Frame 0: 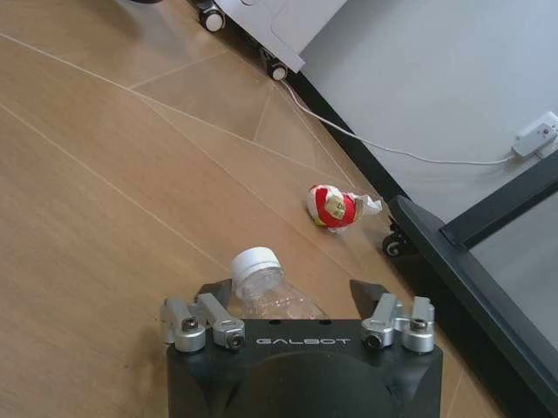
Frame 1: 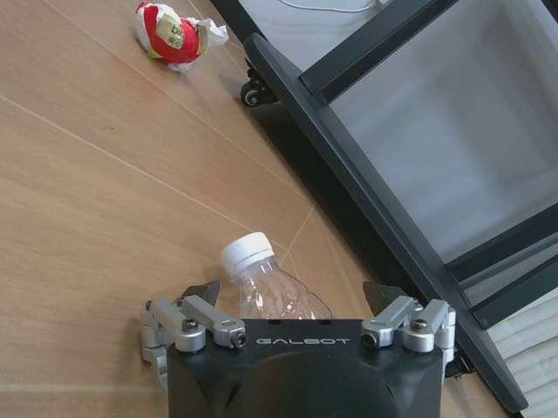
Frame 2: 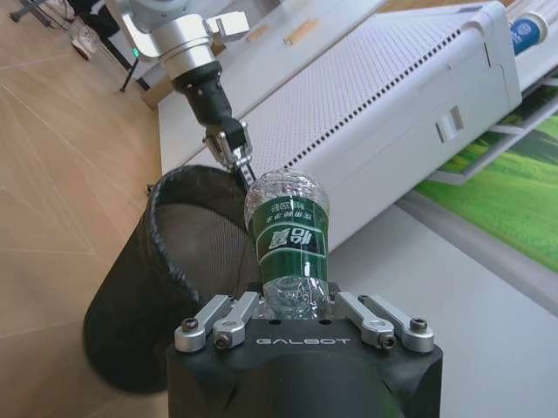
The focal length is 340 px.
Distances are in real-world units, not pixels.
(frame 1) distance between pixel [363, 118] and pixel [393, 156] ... 0.13 m
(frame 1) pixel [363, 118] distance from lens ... 0.87 m
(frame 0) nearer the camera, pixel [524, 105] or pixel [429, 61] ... pixel [524, 105]
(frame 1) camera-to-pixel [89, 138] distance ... 0.21 m
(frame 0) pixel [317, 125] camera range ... 1.04 m
